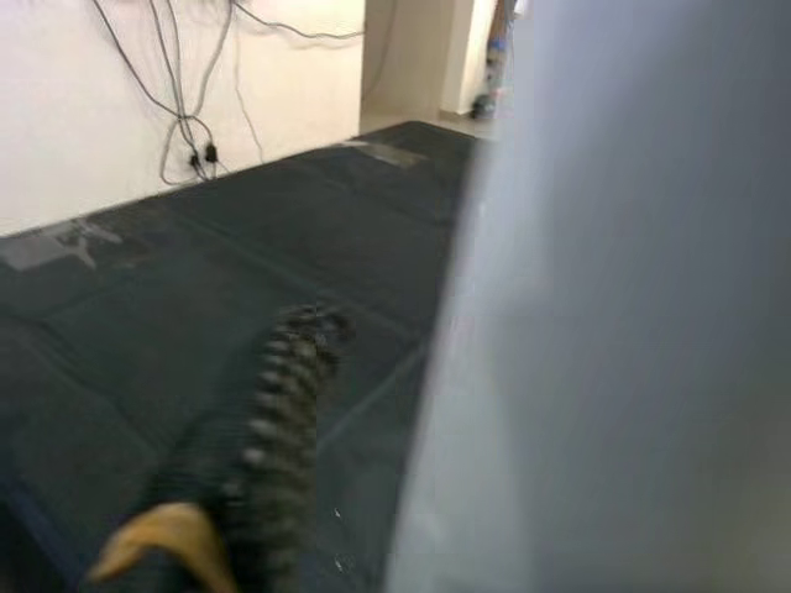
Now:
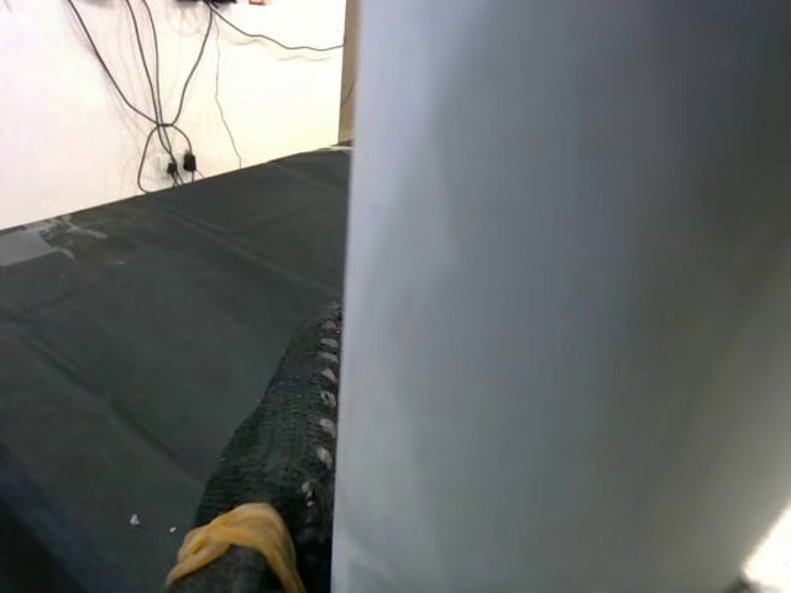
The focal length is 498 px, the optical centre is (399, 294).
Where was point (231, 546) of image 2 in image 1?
moved
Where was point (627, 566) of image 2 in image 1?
out of view
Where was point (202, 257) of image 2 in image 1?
[209, 260]
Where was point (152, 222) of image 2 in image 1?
[163, 224]
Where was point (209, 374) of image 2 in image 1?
[210, 380]
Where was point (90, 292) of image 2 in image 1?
[101, 296]
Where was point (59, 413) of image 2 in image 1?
[66, 418]
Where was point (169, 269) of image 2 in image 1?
[178, 273]
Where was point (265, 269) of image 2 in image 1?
[270, 272]
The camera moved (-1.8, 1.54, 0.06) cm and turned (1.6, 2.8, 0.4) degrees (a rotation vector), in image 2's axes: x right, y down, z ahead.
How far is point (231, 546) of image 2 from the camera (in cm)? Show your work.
Match in image 1: it moved, so can't triangulate
Depth by eye ≈ 6.5 cm
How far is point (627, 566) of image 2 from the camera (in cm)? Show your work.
Match in image 1: out of view, so can't triangulate
Depth by eye ≈ 6.8 cm
